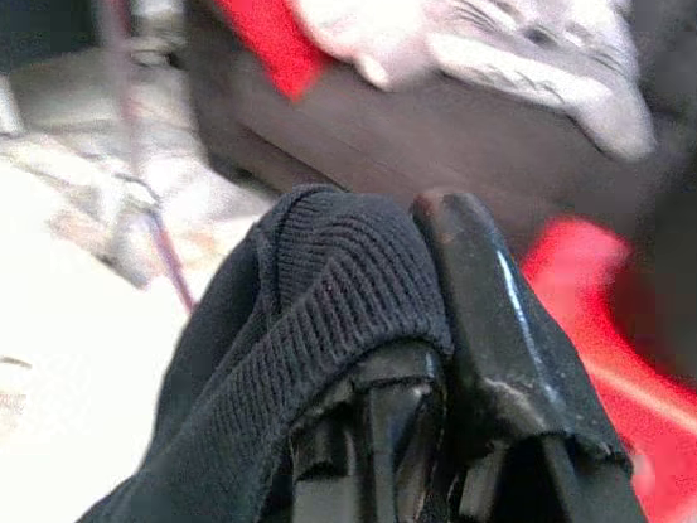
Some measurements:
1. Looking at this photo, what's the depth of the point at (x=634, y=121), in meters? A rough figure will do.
Estimated at 0.89 m.
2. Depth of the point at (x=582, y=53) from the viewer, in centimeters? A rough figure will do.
Maybe 87 cm.
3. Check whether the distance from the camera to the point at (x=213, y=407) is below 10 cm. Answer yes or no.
yes
